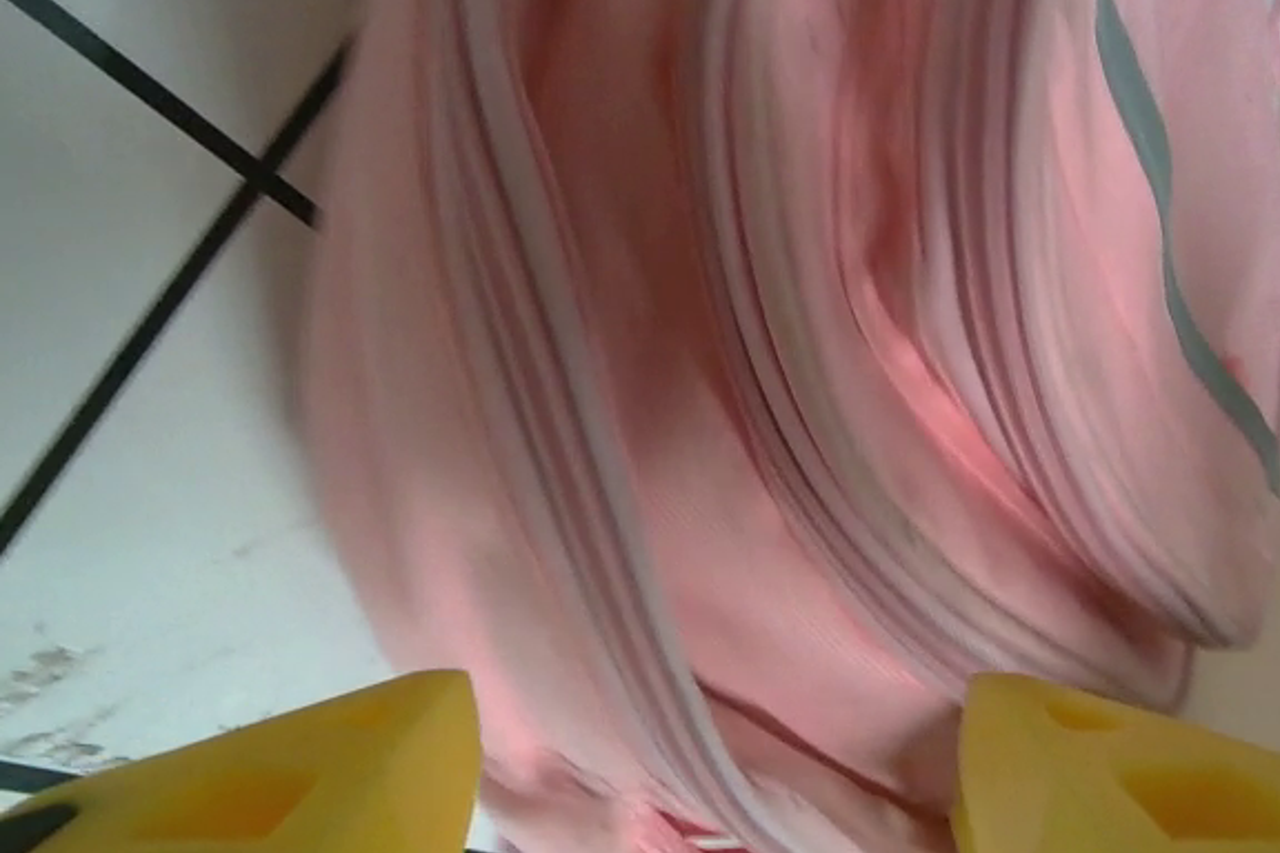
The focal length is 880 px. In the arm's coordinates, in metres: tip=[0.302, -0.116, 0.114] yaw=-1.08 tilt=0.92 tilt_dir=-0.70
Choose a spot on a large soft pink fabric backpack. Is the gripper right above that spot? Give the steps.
Large soft pink fabric backpack: at (803, 296)
Spot straight below the gripper: (361, 558)
Error right in the picture: about 0.025 m
Error up in the picture: about 0.043 m
Picture right, in the arm's axes = (cos(yaw), sin(yaw)) = (cos(-1.08), sin(-1.08)) = (0.471, -0.882)
Picture up, in the arm's axes = (-sin(yaw), cos(yaw)) = (0.882, 0.471)
Move = error right * picture right + error up * picture up = 0.025 * (0.471, -0.882) + 0.043 * (0.882, 0.471) = (0.050, -0.002) m
Goal = tip + move = (0.302, -0.116) + (0.050, -0.002) = (0.352, -0.118) m
Length of the move = sqrt(0.050^2 + (-0.002)^2) = 0.050 m
Lined up (within 0.02 m)? 0.050 >= 0.02, so no
